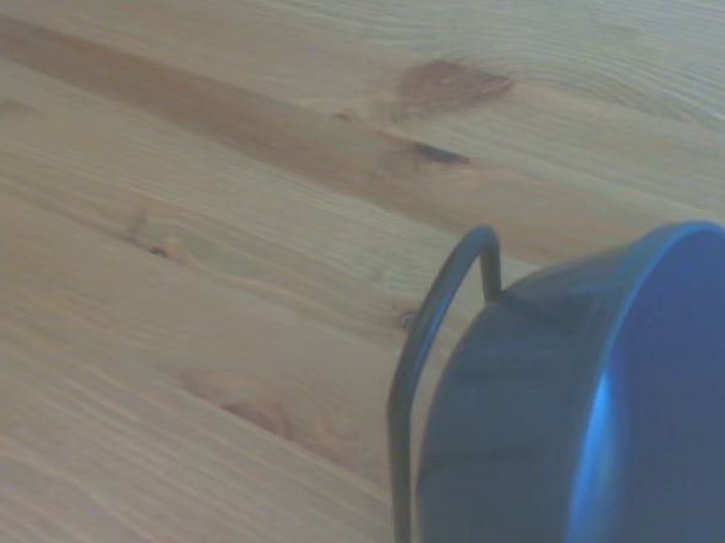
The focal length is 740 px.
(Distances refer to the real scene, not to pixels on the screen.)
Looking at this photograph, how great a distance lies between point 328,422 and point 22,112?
0.23m

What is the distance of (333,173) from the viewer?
0.33 meters

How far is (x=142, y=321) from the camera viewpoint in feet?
0.99

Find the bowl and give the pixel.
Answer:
(572,416)

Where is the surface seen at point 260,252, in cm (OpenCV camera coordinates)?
(-4.2, -0.8, 31.0)

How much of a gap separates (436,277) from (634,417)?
0.289 ft

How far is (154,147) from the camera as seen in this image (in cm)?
34.5

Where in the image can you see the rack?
[434, 332]

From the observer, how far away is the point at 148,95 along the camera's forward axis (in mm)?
361

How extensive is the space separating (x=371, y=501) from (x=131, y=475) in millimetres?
88

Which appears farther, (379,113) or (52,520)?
(379,113)

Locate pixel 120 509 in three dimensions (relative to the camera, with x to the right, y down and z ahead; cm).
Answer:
(-8.6, 8.5, 26.5)

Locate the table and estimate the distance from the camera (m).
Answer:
(208, 222), 0.320 m

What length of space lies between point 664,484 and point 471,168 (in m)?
0.14

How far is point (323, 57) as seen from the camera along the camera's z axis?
35.9cm

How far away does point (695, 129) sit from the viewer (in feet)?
1.02

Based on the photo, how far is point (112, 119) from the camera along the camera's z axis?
357 millimetres

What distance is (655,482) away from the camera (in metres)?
0.24

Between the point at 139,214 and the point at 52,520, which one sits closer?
the point at 52,520

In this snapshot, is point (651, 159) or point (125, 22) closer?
point (651, 159)
